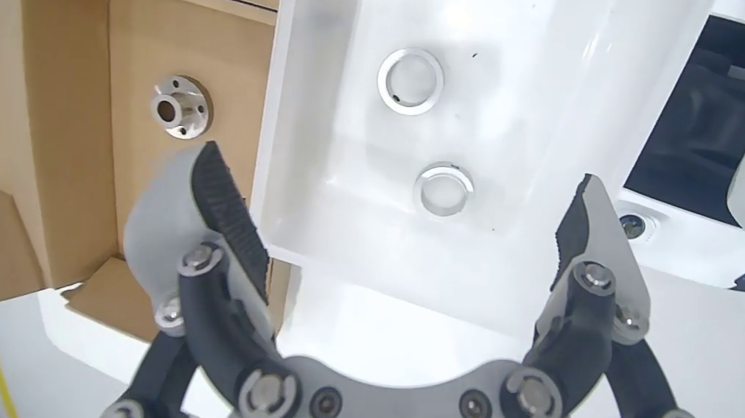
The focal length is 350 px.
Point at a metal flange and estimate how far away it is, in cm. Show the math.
Pixel: (182, 107)
Edge pixels: (161, 83), (205, 132)
Size in pixels = √((205 − 161)² + (132 − 83)²) = 66 px
True size ≈ 5.7 cm
Distance from the camera = focal length × true size ÷ size in pixels = 350 × 5.7 ÷ 66 = 30.2 cm
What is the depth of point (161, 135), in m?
0.330
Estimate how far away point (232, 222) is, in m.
0.094
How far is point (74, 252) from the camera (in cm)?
34.5
